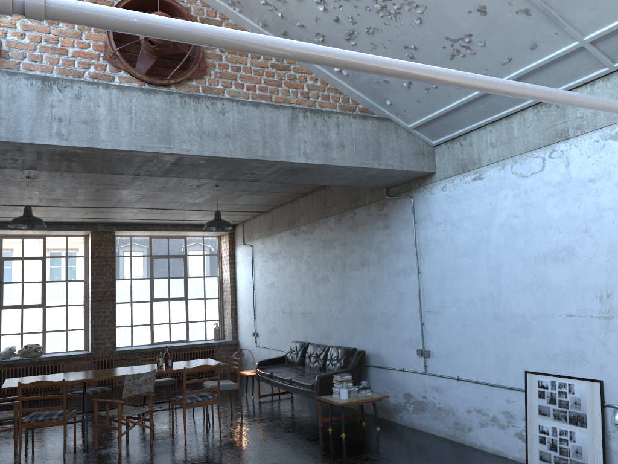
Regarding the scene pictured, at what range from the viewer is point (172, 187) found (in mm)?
9374

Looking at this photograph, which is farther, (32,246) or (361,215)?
(32,246)

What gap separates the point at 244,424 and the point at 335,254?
3199 millimetres

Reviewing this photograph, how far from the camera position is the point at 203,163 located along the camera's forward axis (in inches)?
236

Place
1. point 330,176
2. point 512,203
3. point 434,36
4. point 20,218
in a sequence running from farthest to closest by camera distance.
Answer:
point 20,218
point 330,176
point 512,203
point 434,36

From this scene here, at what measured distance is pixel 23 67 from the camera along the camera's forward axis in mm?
5095

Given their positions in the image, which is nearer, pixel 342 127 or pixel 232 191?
pixel 342 127

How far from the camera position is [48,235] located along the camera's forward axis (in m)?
13.1

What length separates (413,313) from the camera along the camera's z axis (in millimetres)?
7475

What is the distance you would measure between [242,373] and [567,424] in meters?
6.63

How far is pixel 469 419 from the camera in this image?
6.47 meters

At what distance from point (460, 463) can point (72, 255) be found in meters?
10.8

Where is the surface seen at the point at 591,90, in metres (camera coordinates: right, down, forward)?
(2.67, -1.33, 5.06)

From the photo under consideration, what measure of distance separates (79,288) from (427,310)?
9551mm

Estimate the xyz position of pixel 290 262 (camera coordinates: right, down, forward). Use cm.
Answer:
(-38, 64, 1117)

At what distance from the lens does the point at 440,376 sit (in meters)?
6.91

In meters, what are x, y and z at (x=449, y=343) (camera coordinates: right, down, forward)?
(1.78, 1.42, 6.80)

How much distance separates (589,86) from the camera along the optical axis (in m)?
5.08

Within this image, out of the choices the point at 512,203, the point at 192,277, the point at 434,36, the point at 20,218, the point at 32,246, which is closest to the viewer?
the point at 434,36

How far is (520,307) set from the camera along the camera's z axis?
5796mm

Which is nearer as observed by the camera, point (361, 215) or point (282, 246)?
point (361, 215)

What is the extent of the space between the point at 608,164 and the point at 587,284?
44.8 inches

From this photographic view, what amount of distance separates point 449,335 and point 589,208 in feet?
8.11
